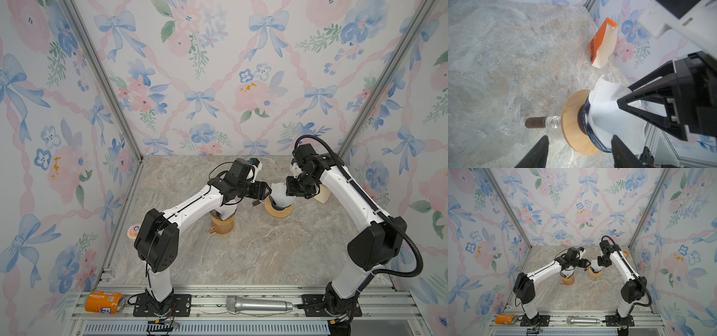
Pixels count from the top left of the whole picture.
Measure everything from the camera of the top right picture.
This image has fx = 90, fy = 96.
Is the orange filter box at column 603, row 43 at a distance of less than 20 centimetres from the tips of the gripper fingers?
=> No
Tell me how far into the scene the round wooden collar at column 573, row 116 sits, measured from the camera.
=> 18.1 centimetres
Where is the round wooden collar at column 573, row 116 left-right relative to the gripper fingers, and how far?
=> Left: 1.2 centimetres
